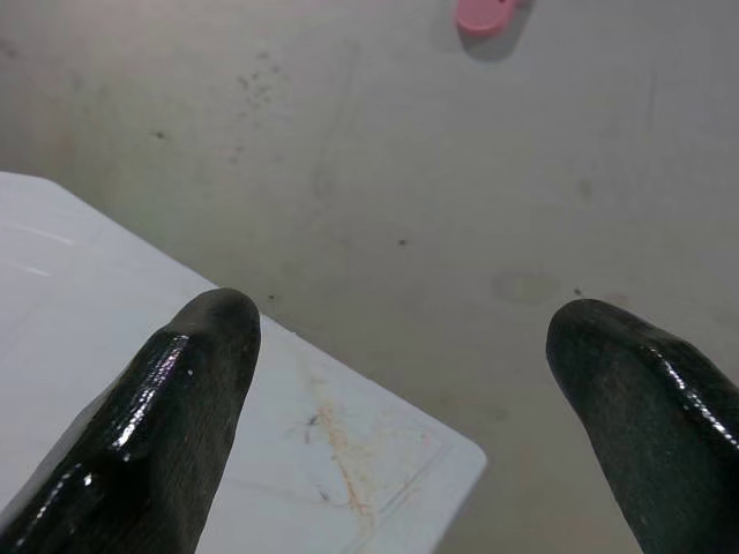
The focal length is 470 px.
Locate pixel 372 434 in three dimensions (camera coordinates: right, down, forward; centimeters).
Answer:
(-0.3, 12.6, 37.7)

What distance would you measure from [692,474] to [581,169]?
1.862 feet

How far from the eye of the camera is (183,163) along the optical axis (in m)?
0.893

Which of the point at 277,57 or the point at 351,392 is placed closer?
the point at 351,392

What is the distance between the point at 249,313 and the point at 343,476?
0.833 feet

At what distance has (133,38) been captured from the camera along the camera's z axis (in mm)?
953

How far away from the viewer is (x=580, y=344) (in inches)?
3.60

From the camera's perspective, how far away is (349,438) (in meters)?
0.361

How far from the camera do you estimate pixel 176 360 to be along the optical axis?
69 mm

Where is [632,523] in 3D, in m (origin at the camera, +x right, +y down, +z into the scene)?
(0.041, 0.040, 0.075)

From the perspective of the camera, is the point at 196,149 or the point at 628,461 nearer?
the point at 628,461

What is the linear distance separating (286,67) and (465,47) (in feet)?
1.070

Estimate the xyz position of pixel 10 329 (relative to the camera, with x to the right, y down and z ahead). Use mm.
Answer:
(-272, 39, 349)

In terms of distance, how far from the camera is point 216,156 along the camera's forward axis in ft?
2.822

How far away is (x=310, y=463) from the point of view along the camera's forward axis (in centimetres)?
31.8

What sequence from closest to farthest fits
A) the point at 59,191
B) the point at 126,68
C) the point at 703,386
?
1. the point at 703,386
2. the point at 59,191
3. the point at 126,68

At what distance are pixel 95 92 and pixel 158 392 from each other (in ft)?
3.891

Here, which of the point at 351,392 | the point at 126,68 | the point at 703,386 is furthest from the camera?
the point at 126,68

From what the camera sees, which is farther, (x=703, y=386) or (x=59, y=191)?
(x=59, y=191)

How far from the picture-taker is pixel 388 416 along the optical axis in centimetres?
41.4

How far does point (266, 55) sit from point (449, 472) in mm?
746

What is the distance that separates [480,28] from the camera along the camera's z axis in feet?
2.031

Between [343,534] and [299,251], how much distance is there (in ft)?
1.893
